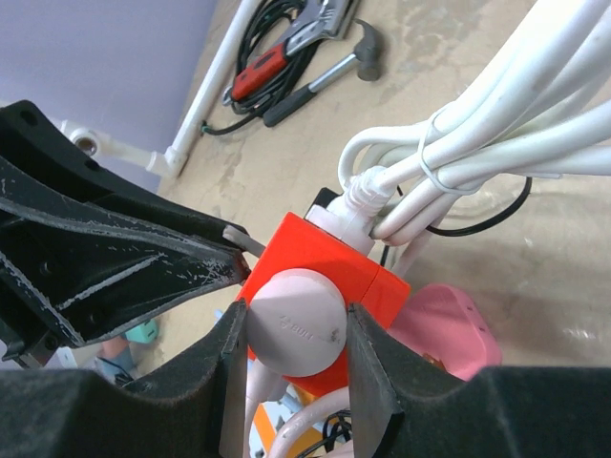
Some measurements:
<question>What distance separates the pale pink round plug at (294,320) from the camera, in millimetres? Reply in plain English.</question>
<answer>I'd estimate 140 millimeters.</answer>
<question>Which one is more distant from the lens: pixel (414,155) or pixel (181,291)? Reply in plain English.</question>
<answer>That's pixel (181,291).</answer>
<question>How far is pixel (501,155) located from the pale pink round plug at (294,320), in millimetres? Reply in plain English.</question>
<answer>About 82 millimeters apart.</answer>
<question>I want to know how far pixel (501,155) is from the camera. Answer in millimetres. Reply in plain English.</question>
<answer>Estimated at 118 millimeters.</answer>
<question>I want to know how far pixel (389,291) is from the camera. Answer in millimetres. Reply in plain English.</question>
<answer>Estimated at 164 millimeters.</answer>
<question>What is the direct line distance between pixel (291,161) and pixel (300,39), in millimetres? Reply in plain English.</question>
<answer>Straight line: 132 millimeters.</answer>
